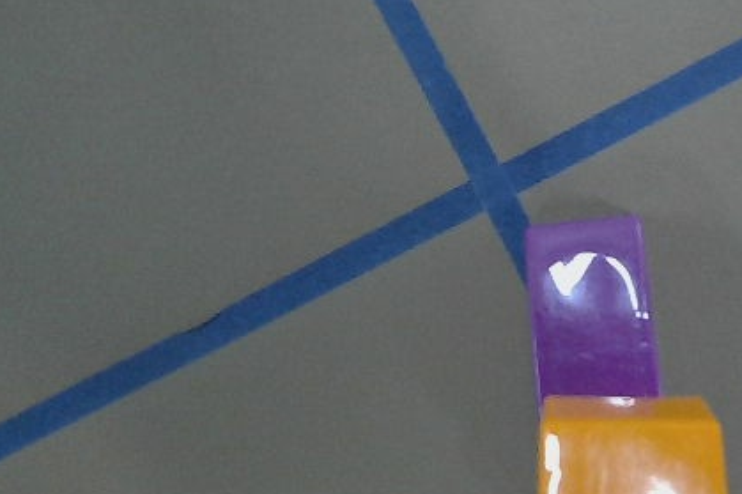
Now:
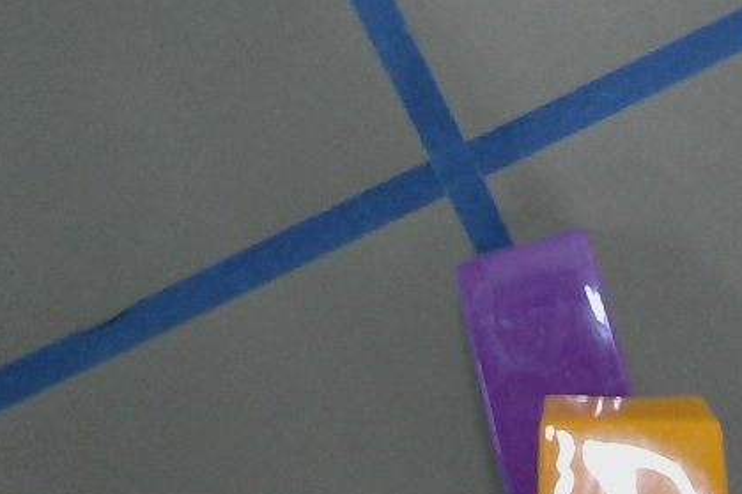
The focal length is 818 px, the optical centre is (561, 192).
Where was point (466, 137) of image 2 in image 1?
[501, 160]
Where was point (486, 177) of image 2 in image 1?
[519, 195]
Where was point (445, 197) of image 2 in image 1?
[484, 212]
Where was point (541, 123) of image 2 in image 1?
[565, 146]
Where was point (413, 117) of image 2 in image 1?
[454, 144]
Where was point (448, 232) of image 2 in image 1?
[488, 243]
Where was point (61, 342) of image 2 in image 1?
[165, 342]
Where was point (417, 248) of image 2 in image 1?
[461, 257]
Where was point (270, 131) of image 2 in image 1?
[333, 159]
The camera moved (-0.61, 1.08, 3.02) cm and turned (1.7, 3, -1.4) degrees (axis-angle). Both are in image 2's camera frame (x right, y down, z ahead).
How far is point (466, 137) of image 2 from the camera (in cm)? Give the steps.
Same point in image 1: (501, 160)
Lens distortion: small
With the camera's turn undone = (501, 160) rotated by (-1.7, -3, 1.4) degrees = (458, 182)
Shift in y = 182 - 137 = 45 px
Pixels from centre = 182 - 192 = -10 px
Depth = (focal length · move down - pixels from centre · move ahead) / shift = (818 · 1.08 - (-10) · 3.02) / 45 = (883.44 - (-30.2)) / 45 = 913.64 / 45 = 20.3 cm
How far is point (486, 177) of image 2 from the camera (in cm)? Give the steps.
Same point in image 1: (519, 195)
Lens distortion: small
With the camera's turn undone = (519, 195) rotated by (-1.7, -3, 1.4) degrees = (476, 218)
Shift in y = 218 - 177 = 41 px
Pixels from centre = 218 - 192 = 26 px
Depth = (focal length · move down - pixels from centre · move ahead) / shift = (818 · 1.08 - 26 · 3.02) / 41 = (883.44 - 78.52) / 41 = 804.92 / 41 = 19.6 cm
